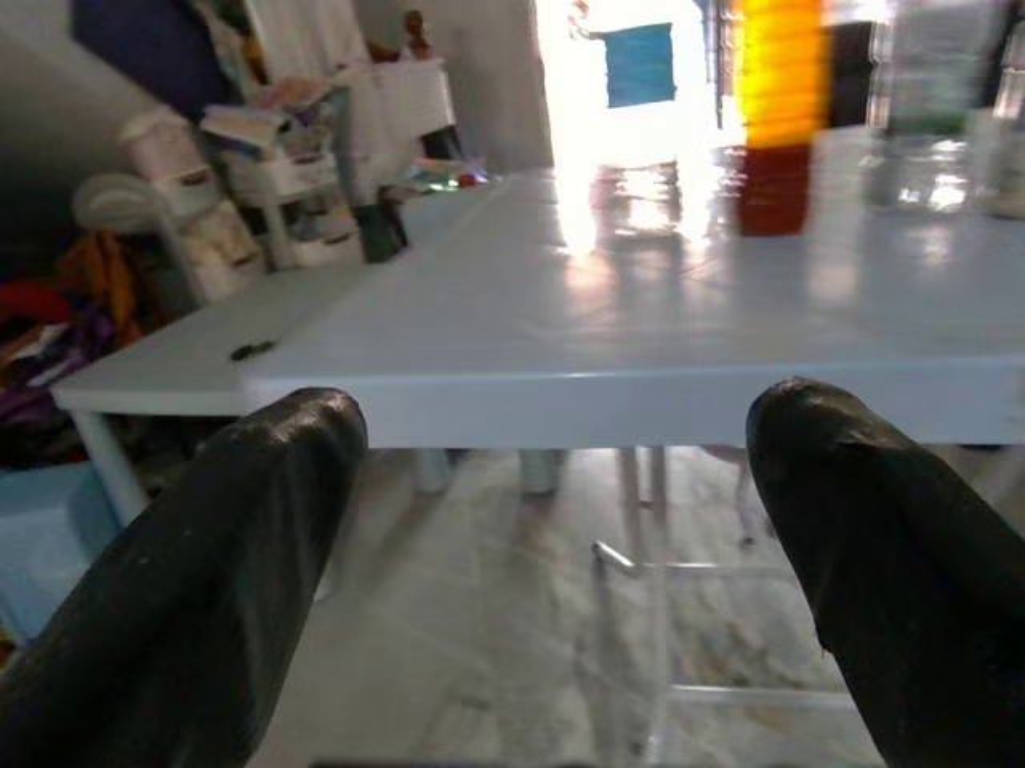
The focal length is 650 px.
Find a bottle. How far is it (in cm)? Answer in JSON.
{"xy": [785, 40], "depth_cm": 38.4}
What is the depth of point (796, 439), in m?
0.084
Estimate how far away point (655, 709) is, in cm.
85.2
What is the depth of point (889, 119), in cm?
42.8
